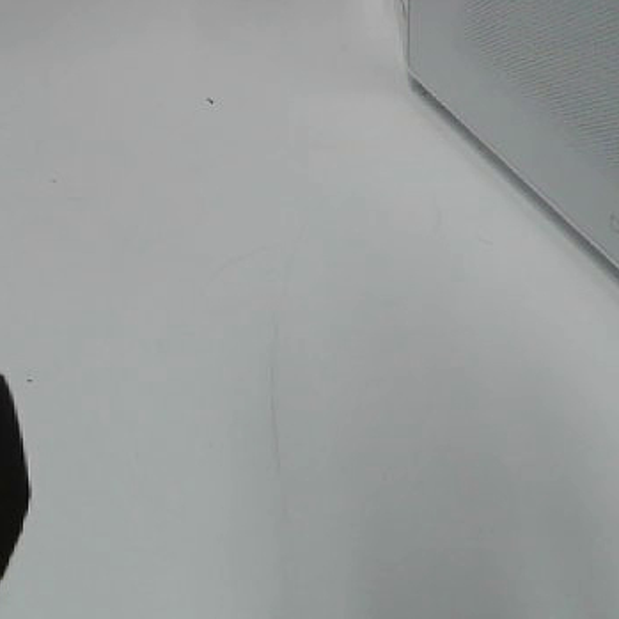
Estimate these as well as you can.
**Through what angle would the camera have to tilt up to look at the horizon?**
54 deg

